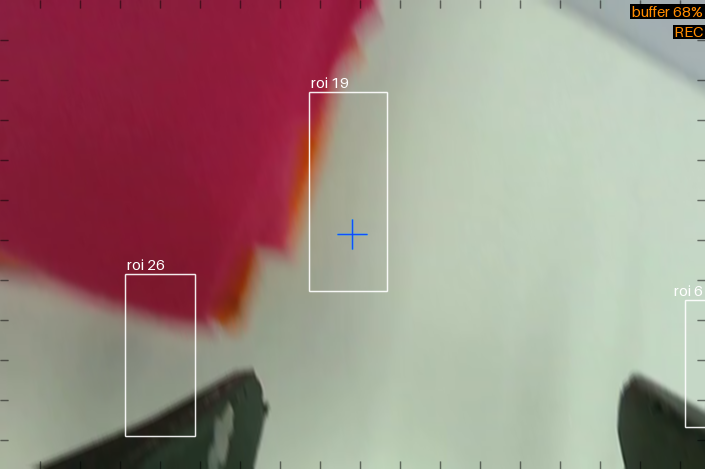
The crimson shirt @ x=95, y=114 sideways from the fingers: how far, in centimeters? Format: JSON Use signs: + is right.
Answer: {"right_cm": -12.9}
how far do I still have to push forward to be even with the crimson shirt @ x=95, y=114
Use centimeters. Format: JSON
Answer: {"result_cm": 12.3}
